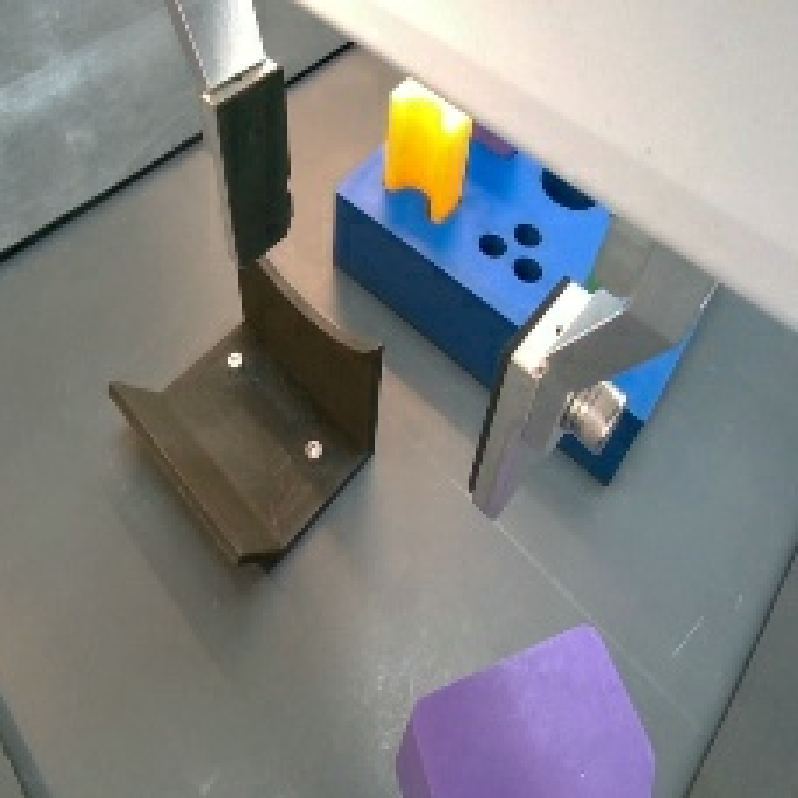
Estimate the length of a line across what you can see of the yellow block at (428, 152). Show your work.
Real span ≈ 5.3 cm
Endpoints: (386, 149), (466, 155)
Span in pixels = √((466 - 386)² + (155 - 149)²) = 80 px
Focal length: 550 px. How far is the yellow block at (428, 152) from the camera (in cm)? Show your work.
Distance from the camera = focal length · real span / span in pixels = 550 · 5.3 / 80 = 36.4 cm
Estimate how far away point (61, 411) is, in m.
0.354
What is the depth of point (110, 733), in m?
0.269
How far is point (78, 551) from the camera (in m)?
0.311
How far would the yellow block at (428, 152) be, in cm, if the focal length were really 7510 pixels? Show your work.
Distance from the camera = focal length · real span / span in pixels = 7510 · 5.3 / 80 = 497.5 cm
